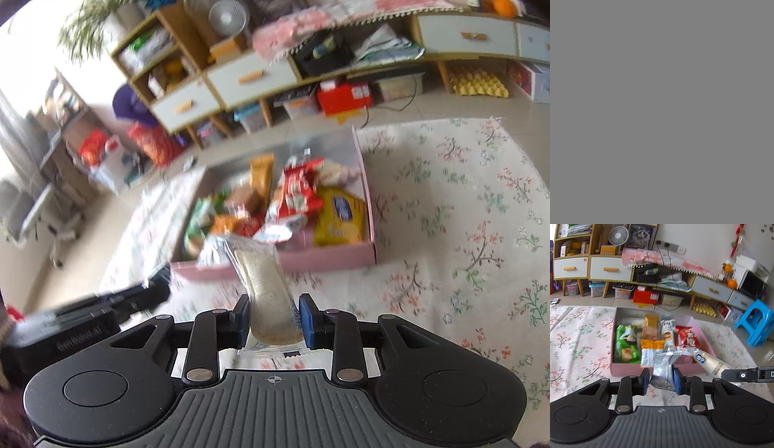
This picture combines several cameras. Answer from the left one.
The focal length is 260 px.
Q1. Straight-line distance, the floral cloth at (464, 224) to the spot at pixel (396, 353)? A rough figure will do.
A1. Approximately 0.24 m.

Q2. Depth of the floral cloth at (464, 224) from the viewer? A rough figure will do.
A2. Approximately 0.22 m.

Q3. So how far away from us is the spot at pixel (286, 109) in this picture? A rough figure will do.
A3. Approximately 1.09 m.

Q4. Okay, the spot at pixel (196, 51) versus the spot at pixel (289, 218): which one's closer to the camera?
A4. The spot at pixel (289, 218).

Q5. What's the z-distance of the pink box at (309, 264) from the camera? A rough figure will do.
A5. Approximately 0.26 m.

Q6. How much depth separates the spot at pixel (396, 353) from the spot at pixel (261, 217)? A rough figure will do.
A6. Approximately 0.27 m.

